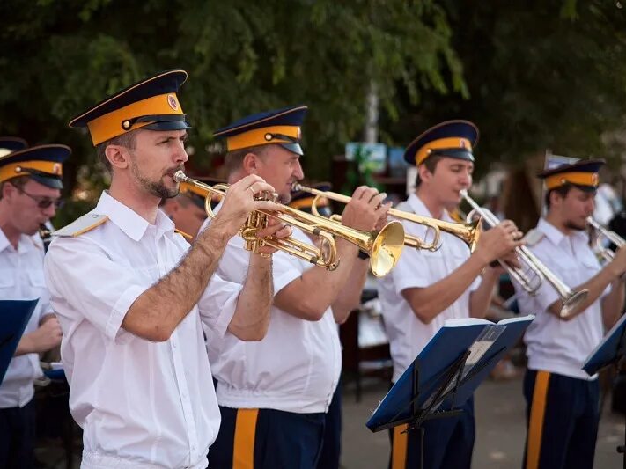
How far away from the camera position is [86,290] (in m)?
2.68

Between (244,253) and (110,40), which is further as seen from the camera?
(110,40)

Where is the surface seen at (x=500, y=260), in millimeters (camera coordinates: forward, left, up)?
(4675, -985, -139)

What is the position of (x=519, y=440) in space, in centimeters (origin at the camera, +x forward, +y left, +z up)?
(769, -178, -178)

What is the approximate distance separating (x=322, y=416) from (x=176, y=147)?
1509mm

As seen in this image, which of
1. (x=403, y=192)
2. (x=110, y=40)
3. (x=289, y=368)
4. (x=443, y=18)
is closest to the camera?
(x=289, y=368)

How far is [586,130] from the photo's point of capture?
9706 mm

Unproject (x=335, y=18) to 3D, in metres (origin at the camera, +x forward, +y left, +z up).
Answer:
(6.50, -0.17, 1.58)

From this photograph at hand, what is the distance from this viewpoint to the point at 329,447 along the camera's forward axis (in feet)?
14.4

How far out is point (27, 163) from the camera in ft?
15.4

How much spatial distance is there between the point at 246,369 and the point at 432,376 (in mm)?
845

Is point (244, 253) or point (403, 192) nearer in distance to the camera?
point (244, 253)

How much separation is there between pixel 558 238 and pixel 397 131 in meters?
5.00

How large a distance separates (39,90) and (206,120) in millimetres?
1295

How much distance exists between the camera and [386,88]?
725cm

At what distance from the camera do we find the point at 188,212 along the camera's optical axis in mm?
5410

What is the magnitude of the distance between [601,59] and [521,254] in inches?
133

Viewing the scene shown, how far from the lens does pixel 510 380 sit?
33.3 ft

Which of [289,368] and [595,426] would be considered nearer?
[289,368]

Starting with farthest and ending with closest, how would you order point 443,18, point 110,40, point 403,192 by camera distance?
1. point 403,192
2. point 443,18
3. point 110,40

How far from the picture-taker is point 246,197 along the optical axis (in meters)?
2.86

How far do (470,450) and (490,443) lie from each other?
319cm

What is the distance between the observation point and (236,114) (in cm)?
649
